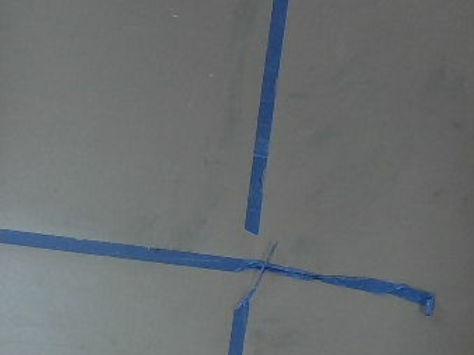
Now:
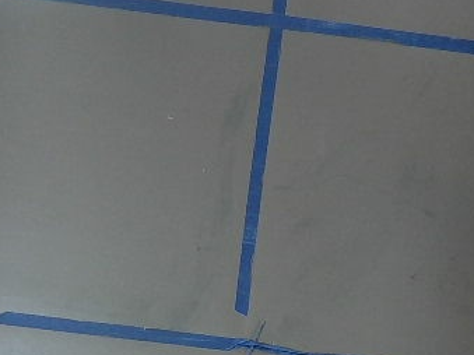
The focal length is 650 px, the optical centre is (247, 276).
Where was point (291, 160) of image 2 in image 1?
[307, 64]
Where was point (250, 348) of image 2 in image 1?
[261, 270]
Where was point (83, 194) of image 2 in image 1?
[80, 102]
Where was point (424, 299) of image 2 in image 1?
[447, 219]
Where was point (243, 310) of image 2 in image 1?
[254, 229]
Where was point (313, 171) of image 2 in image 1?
[331, 77]
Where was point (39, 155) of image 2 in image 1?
[32, 58]
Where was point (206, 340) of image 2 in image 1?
[214, 261]
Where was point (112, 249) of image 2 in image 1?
[113, 162]
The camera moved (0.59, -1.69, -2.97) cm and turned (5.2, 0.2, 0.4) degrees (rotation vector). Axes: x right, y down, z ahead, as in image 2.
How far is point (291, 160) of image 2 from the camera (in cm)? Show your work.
Same point in image 1: (307, 64)
Lens distortion: small
With the camera's turn undone = (307, 64) rotated by (-5.2, -0.2, -0.4) degrees = (302, 127)
Disparity in y = 127 - 160 = -33 px
Pixels from centre = 127 - 276 = -149 px
Depth = (focal length · move down - pixels from centre · move ahead) / disparity = (650 · (-1.69) - (-149) · (-2.97)) / (-33) = (-1098.5 - 442.53) / (-33) = -1541.03 / (-33) = 46.7 cm
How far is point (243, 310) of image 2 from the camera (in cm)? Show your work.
Same point in image 1: (254, 229)
Lens distortion: small
With the camera's turn undone = (254, 229) rotated by (-5.2, -0.2, -0.4) degrees = (252, 288)
Disparity in y = 288 - 310 = -22 px
Pixels from centre = 288 - 276 = 12 px
Depth = (focal length · move down - pixels from centre · move ahead) / disparity = (650 · (-1.69) - 12 · (-2.97)) / (-22) = (-1098.5 - (-35.64)) / (-22) = -1062.86 / (-22) = 48.3 cm
